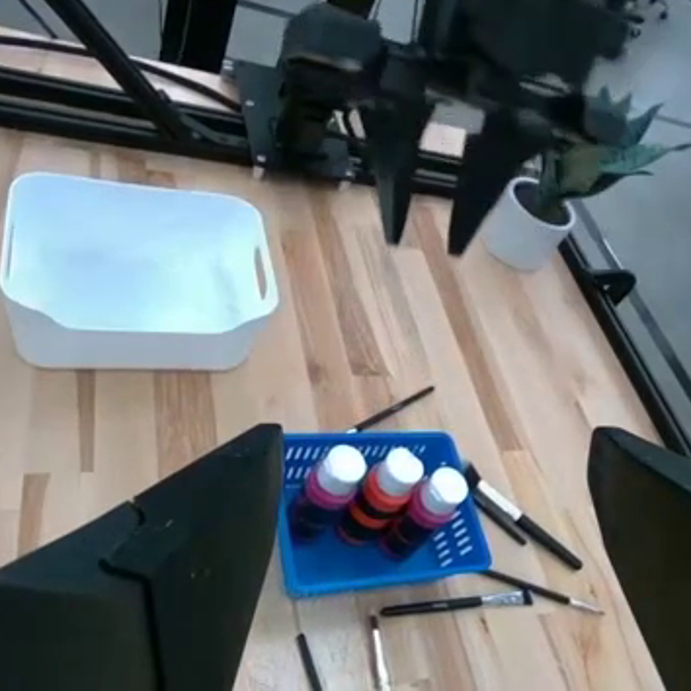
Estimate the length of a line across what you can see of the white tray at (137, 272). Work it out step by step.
True size ≈ 15.7 cm
Opposite edges: (137, 367), (139, 185)
Size in pixels = sqrt((139 - 137)^2 + (367 - 185)^2) = 182 px
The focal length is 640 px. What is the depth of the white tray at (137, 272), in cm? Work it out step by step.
Depth = focal length * true size / size in pixels = 640 * 15.7 / 182 = 55.2 cm
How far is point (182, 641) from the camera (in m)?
0.067
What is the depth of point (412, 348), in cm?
65.1
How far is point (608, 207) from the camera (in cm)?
302.1
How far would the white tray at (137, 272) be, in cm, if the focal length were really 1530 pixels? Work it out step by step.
Depth = focal length * true size / size in pixels = 1530 * 15.7 / 182 = 132.0 cm
